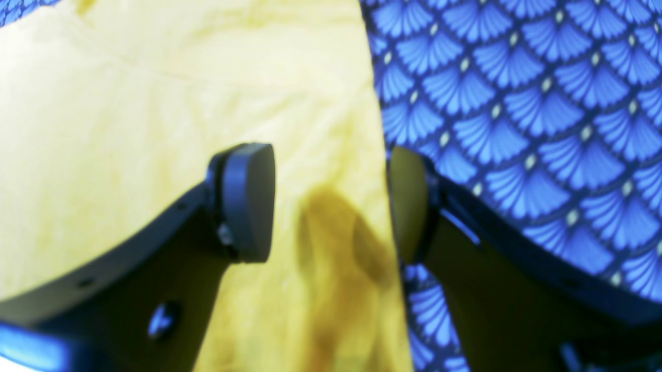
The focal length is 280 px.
Find the depth of the spot at (458, 22). Measure in cm. Format: JSON
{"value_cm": 14.4}
Find the depth of the spot at (427, 241). Measure in cm. Format: JSON
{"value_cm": 8.7}
Find the depth of the spot at (308, 260). Measure in cm. Format: JSON
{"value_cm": 12.9}
